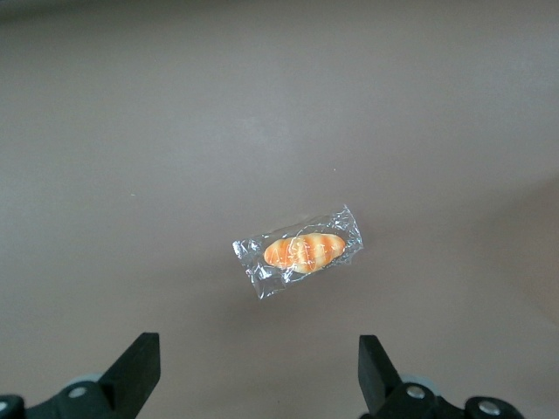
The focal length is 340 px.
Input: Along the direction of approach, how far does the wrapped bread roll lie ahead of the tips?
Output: 38 cm
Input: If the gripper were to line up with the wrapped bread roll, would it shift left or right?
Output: right
